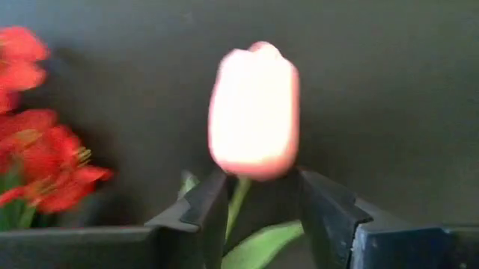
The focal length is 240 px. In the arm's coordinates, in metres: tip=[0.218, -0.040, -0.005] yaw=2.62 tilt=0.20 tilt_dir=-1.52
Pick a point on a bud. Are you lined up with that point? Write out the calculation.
Bud: at (253, 110)
Going straight down, the gripper lands at: (268, 176)
Error right in the picture ~ -0.005 m
Error up in the picture ~ 0.031 m
Picture right, in the arm's axes = (cos(yaw), sin(yaw)) = (cos(2.62), sin(2.62)) = (-0.867, 0.498)
Picture up, in the arm's axes = (-sin(yaw), cos(yaw)) = (-0.498, -0.867)
Move = error right * picture right + error up * picture up = -0.005 * (-0.867, 0.498) + 0.031 * (-0.498, -0.867) = (-0.011, -0.029) m
Target = tip + move = (0.218, -0.040) + (-0.011, -0.029) = (0.207, -0.069) m
Distance to move = sqrt((-0.011)**2 + (-0.029)**2) = 0.031 m
Lined up (within 0.02 m)? 0.031 >= 0.02, so no
